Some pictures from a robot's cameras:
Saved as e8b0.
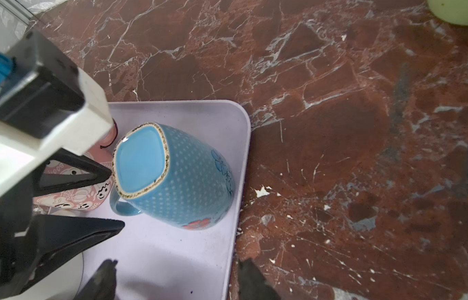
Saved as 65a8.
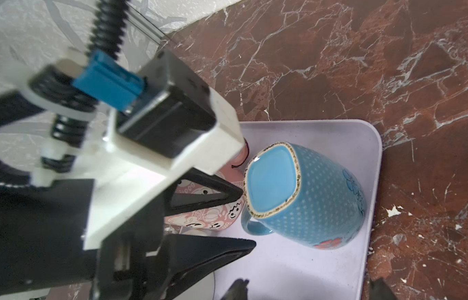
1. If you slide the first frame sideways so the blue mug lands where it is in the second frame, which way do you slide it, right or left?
Right.
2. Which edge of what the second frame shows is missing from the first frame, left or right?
Left.
